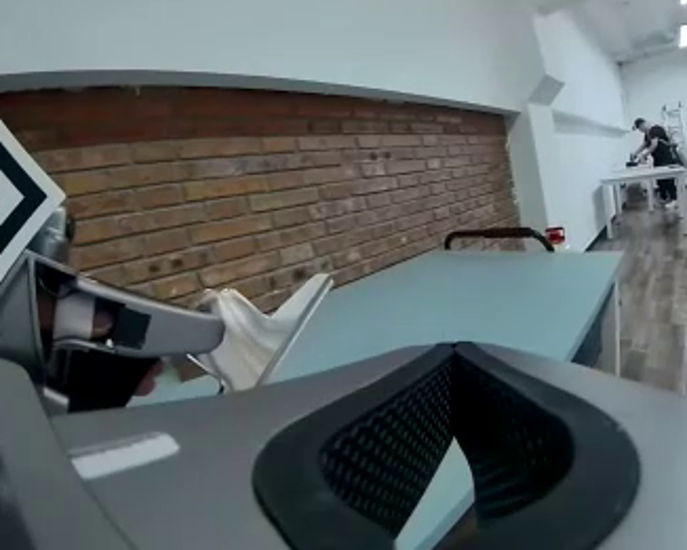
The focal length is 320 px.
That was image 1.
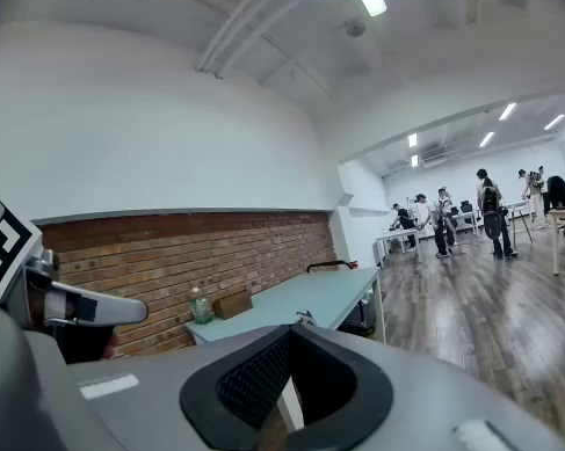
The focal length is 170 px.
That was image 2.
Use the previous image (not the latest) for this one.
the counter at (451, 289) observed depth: 84.1 cm
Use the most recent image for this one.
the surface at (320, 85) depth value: 214.6 cm
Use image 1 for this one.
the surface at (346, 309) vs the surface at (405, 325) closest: the surface at (405, 325)
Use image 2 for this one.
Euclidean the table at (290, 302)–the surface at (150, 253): 84.9 cm
